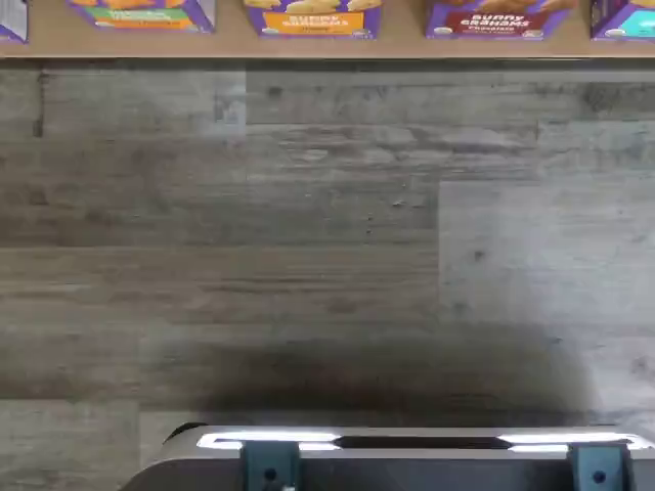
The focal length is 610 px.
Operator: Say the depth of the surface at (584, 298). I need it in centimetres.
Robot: 78.9
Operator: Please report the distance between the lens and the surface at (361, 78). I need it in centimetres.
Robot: 79.4
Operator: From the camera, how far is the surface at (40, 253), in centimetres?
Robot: 80.7
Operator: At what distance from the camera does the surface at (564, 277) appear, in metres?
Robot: 0.790
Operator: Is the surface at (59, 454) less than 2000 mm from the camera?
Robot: yep
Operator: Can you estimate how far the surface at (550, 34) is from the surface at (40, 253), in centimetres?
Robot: 67.8
